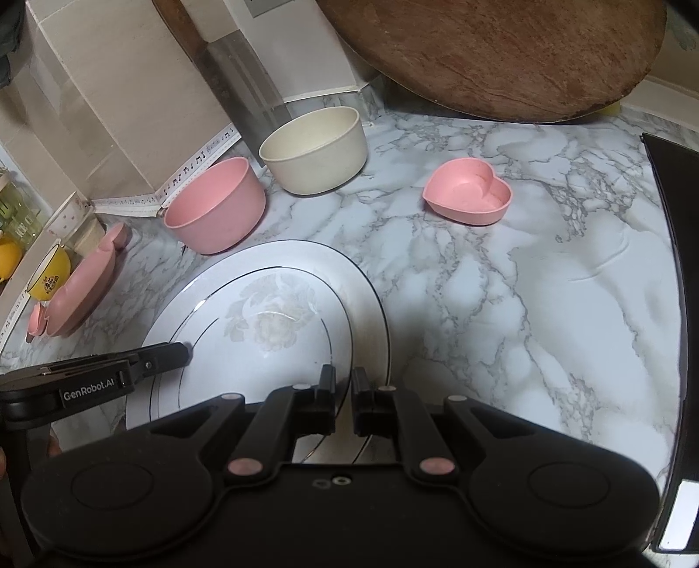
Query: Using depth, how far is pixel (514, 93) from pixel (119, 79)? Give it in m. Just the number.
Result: 0.44
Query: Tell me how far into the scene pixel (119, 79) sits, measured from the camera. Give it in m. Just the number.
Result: 0.23
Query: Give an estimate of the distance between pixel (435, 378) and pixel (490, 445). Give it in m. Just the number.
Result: 0.12
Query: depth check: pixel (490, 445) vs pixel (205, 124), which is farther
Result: pixel (205, 124)
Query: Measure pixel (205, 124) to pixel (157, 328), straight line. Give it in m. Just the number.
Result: 0.28
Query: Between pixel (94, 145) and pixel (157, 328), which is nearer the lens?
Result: pixel (157, 328)
